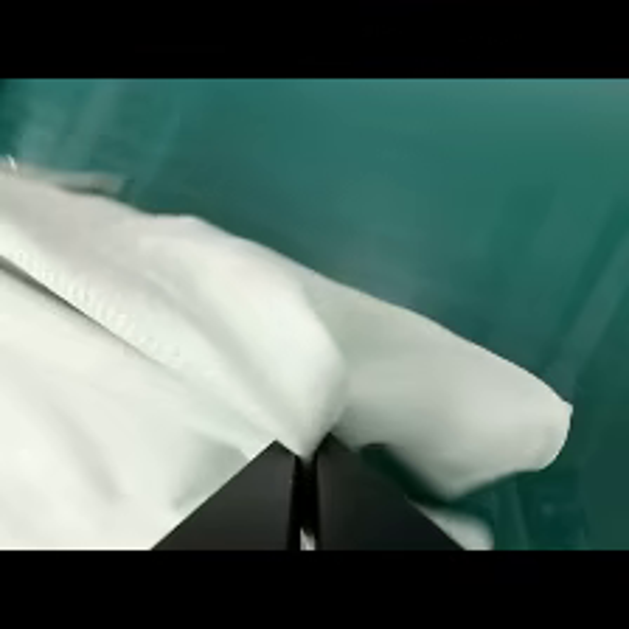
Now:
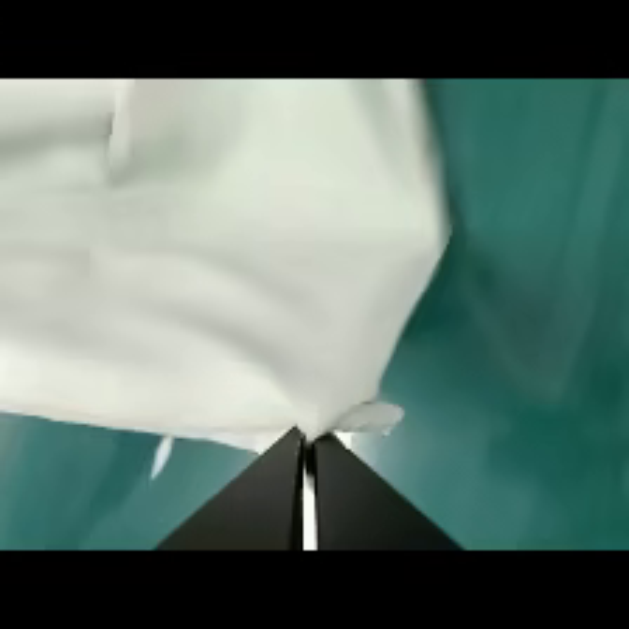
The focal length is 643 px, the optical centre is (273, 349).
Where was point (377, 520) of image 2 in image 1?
on the gripper
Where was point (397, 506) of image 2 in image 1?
on the gripper
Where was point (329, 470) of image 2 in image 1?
on the gripper
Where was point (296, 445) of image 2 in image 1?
on the gripper
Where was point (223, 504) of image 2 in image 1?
on the gripper
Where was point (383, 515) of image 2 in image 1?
on the gripper
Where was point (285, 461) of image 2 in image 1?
on the gripper
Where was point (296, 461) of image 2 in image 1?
on the gripper
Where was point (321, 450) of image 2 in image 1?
on the gripper
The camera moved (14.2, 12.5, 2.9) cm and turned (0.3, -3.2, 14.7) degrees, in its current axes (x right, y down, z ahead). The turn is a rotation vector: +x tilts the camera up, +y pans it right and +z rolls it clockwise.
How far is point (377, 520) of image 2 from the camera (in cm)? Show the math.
Same point in image 1: it moves with the camera, so can't triangulate
Estimated depth ≈ 11.2 cm
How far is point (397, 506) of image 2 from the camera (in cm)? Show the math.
Same point in image 1: it moves with the camera, so can't triangulate
Estimated depth ≈ 11.8 cm
